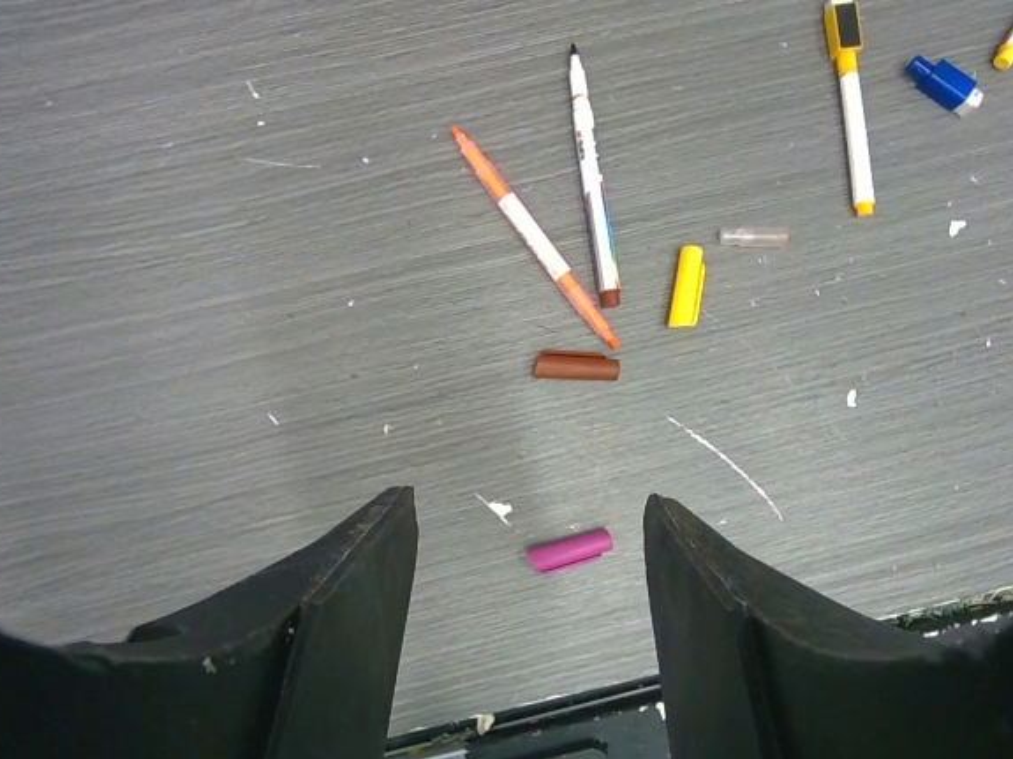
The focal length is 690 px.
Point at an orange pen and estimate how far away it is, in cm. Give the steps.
Location: (508, 201)
Endpoints: (453, 127), (615, 347)
Size in the image = sqrt((615 - 453)^2 + (347 - 127)^2) = 273 px
True size: about 13.6 cm
Distance from the camera = focal length * true size / size in the image = 690 * 13.6 / 273 = 34.4 cm
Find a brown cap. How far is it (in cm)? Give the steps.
Location: (555, 361)
Endpoints: (534, 365), (619, 365)
Size in the image = 619 - 534 = 85 px
True size: about 4.2 cm
Distance from the camera = focal length * true size / size in the image = 690 * 4.2 / 85 = 34.1 cm
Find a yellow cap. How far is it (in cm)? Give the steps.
Location: (691, 259)
Endpoints: (682, 327), (695, 245)
Size in the image = sqrt((695 - 682)^2 + (327 - 245)^2) = 83 px
True size: about 4.2 cm
Distance from the camera = focal length * true size / size in the image = 690 * 4.2 / 83 = 34.9 cm
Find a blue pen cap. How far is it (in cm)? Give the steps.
Location: (943, 80)
Endpoints: (911, 60), (978, 105)
Size in the image = sqrt((978 - 911)^2 + (105 - 60)^2) = 81 px
True size: about 4.1 cm
Distance from the camera = focal length * true size / size in the image = 690 * 4.1 / 81 = 34.9 cm
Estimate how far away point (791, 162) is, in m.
0.35
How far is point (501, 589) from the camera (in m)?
0.35
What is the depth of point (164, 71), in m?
0.34
